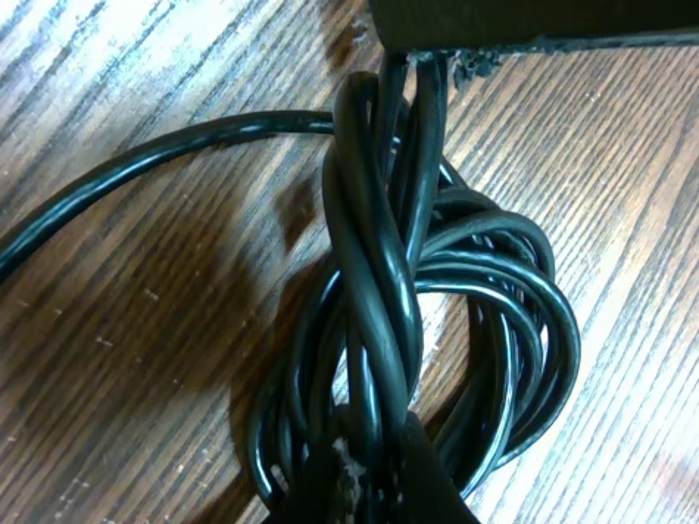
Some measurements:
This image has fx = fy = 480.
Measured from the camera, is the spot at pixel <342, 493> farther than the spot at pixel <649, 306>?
No
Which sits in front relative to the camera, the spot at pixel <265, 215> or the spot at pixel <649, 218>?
The spot at pixel <265, 215>
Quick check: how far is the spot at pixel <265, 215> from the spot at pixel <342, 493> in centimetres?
~6.0 cm
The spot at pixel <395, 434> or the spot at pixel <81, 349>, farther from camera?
The spot at pixel <81, 349>
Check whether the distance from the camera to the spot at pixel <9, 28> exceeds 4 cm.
Yes
